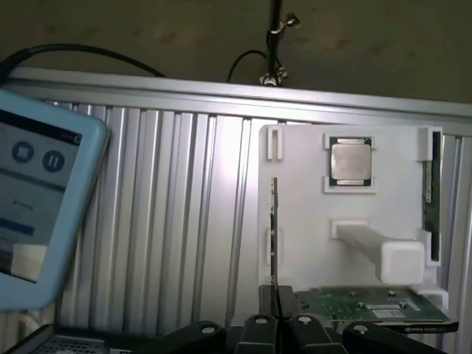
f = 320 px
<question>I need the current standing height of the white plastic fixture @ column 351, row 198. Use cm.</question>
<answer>15.1 cm.</answer>
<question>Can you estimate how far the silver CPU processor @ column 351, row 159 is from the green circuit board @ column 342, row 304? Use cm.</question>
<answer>14.7 cm.</answer>
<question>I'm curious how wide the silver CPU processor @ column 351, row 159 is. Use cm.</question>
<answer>4.3 cm.</answer>
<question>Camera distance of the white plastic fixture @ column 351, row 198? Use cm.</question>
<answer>35.4 cm.</answer>
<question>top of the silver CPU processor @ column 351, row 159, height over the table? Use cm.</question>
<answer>2.2 cm.</answer>
